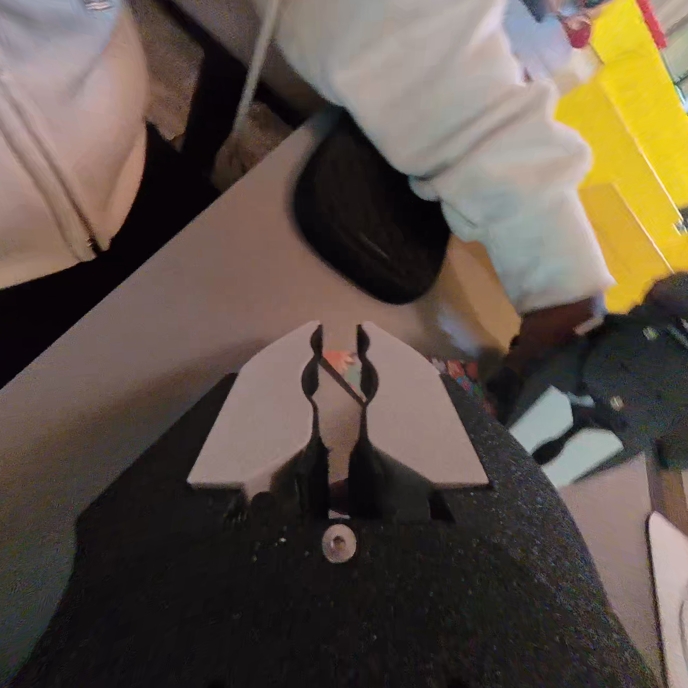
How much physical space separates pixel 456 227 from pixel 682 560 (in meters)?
0.493

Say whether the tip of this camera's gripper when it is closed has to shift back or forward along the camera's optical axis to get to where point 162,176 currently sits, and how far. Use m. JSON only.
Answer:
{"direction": "forward", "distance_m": 0.093}

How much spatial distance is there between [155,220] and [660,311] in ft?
1.071

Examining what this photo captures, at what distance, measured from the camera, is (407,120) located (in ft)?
0.629

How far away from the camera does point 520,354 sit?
8.48 inches

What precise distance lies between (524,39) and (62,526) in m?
0.794

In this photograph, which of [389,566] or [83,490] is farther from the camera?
[83,490]

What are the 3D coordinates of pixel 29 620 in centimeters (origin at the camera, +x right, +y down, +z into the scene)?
(-10.2, 8.9, 9.4)

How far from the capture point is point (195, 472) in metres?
0.065

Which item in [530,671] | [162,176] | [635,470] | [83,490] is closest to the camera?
[530,671]

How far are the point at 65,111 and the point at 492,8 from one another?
0.232m

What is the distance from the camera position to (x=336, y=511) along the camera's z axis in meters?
0.155

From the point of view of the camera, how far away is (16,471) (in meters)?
0.100

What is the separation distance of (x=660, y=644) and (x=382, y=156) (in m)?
0.521

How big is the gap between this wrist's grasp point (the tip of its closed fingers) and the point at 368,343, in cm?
3.5

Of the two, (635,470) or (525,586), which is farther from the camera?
(635,470)

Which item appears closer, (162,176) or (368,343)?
(368,343)

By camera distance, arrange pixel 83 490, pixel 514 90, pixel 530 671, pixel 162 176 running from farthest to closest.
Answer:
pixel 162 176 > pixel 514 90 > pixel 83 490 > pixel 530 671

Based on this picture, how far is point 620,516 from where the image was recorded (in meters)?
0.310

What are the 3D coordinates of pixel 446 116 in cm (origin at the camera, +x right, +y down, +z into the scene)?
(6.6, -14.5, 18.4)

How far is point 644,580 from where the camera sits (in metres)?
0.299

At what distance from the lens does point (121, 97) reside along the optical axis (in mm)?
152

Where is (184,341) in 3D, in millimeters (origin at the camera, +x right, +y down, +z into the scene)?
(-76, -1, 138)

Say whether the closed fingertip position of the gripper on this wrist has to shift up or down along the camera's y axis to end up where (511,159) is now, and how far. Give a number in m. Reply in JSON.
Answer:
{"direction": "up", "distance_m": 0.106}

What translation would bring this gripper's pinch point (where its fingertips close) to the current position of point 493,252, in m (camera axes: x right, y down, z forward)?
(0.114, -0.061, 0.073)

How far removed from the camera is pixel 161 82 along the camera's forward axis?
87.7 cm

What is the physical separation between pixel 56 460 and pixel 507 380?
0.797ft
